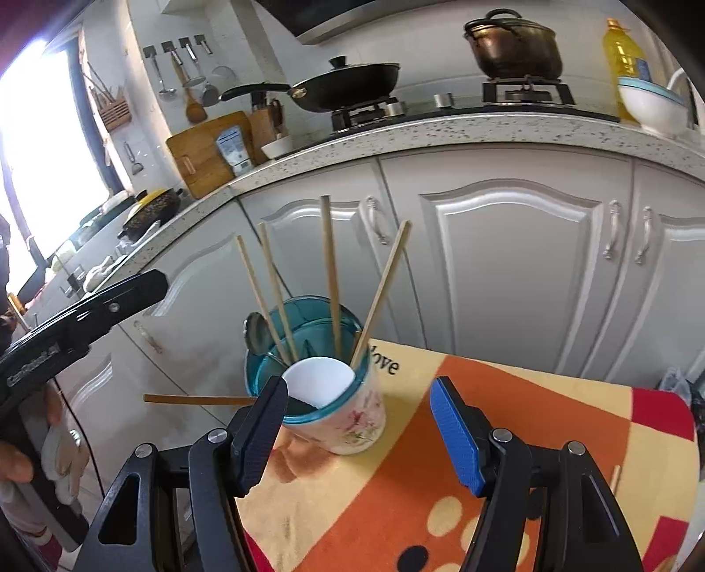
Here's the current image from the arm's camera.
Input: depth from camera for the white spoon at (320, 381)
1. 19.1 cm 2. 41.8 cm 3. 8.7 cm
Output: 1
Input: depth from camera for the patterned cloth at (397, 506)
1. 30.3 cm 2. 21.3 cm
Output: 2
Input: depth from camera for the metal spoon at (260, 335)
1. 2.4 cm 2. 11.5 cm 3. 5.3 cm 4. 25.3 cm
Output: 4
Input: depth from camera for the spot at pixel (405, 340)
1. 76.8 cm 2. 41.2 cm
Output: 1
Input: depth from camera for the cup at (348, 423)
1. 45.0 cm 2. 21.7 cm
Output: 2
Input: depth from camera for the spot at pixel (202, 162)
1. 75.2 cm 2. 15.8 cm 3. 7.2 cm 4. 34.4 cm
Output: 1
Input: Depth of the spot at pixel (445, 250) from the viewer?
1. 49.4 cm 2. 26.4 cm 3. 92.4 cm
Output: 1
